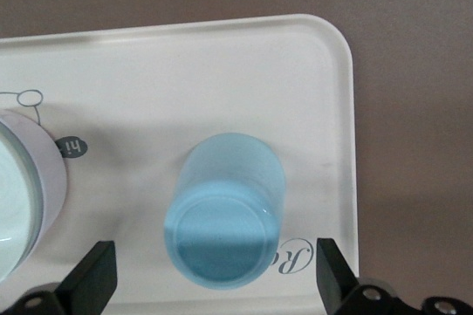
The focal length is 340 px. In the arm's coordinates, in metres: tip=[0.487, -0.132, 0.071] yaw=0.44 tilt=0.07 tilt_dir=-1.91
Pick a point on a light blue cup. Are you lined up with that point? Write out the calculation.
Light blue cup: pixel (223, 218)
Spot straight below the gripper: (218, 245)
Gap right in the picture ~ 0.004 m
Gap up in the picture ~ 0.017 m
Picture right, in the arm's axes = (cos(yaw), sin(yaw)) = (cos(0.44), sin(0.44)) = (0.905, 0.426)
Picture up, in the arm's axes = (-sin(yaw), cos(yaw)) = (-0.426, 0.905)
Move = gap right * picture right + gap up * picture up = 0.004 * (0.905, 0.426) + 0.017 * (-0.426, 0.905) = (-0.004, 0.017) m
New position = tip + move = (0.487, -0.132) + (-0.004, 0.017) = (0.483, -0.115) m
Distance to move = sqrt((-0.004)**2 + 0.017**2) = 0.017 m
Lined up (within 0.02 m)? 0.017 < 0.02, so yes
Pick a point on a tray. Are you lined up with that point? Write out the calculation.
Tray: pixel (126, 99)
Spot straight below the gripper: (218, 245)
Gap right in the picture ~ -0.070 m
Gap up in the picture ~ 0.066 m
Picture right, in the arm's axes = (cos(yaw), sin(yaw)) = (cos(0.44), sin(0.44)) = (0.905, 0.426)
Picture up, in the arm's axes = (-sin(yaw), cos(yaw)) = (-0.426, 0.905)
Move = gap right * picture right + gap up * picture up = -0.070 * (0.905, 0.426) + 0.066 * (-0.426, 0.905) = (-0.091, 0.030) m
New position = tip + move = (0.487, -0.132) + (-0.091, 0.030) = (0.396, -0.102) m
Distance to move = sqrt((-0.091)**2 + 0.030**2) = 0.096 m
Lined up (within 0.02 m)? 0.096 >= 0.02, so no
